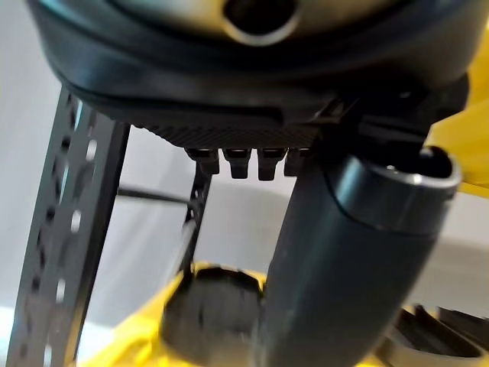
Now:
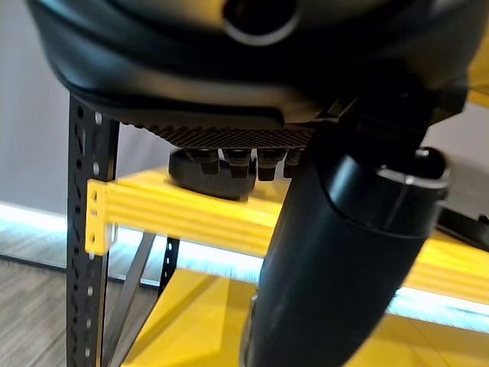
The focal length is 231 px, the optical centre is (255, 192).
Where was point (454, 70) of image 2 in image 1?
on the gripper
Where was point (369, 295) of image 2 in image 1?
on the gripper
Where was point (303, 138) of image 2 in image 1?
on the gripper
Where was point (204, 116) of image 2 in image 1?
on the gripper
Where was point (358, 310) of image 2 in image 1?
on the gripper
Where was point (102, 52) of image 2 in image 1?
on the gripper
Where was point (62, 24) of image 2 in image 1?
on the gripper
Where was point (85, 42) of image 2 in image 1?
on the gripper
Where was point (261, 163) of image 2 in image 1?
on the gripper
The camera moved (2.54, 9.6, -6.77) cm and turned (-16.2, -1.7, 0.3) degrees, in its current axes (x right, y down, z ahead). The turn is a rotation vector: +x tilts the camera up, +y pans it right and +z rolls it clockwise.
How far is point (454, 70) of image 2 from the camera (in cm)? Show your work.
In image 1: it moves with the camera, so can't triangulate
Estimated depth ≈ 5.0 cm
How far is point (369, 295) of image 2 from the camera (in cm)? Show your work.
In image 1: it moves with the camera, so can't triangulate
Estimated depth ≈ 6.1 cm
